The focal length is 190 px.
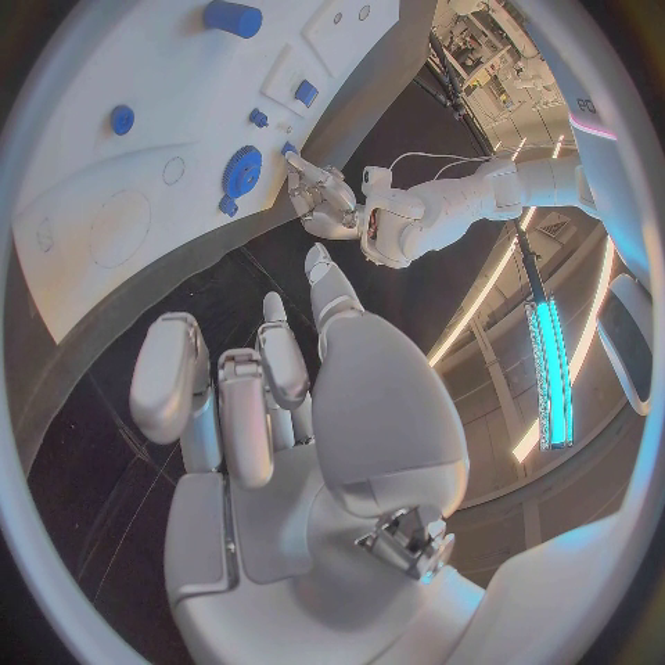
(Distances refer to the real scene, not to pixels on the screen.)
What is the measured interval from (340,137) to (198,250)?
1.346 ft

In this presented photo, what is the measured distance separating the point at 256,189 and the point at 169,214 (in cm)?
17.0

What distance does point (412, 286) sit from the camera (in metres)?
1.167

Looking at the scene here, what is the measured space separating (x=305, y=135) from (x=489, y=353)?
9.344 feet

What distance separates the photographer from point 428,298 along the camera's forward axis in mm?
1193

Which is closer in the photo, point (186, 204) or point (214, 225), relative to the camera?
point (186, 204)

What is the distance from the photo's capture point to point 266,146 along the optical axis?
0.684ft

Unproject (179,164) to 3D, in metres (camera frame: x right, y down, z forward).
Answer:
(-0.135, -0.124, 0.114)

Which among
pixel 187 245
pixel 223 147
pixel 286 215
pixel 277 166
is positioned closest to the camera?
pixel 223 147

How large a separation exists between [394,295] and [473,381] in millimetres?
2164

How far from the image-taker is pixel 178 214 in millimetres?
155

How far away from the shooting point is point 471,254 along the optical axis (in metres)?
1.054

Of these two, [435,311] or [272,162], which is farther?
[435,311]

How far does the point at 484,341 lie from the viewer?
209.2 centimetres

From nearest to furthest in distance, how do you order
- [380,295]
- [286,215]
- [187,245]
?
[187,245] → [286,215] → [380,295]

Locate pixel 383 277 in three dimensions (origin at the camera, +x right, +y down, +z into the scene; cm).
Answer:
(36.6, -27.9, 115.6)

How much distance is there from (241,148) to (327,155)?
0.340 meters

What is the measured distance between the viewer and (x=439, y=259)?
3.568 ft

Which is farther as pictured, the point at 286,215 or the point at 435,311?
the point at 435,311

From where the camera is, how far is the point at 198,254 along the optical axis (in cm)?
25.0

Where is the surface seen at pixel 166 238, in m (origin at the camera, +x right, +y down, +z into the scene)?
(-0.186, -0.087, 0.161)

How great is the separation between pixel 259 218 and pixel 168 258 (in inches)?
9.01

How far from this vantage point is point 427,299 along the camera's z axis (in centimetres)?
119.6
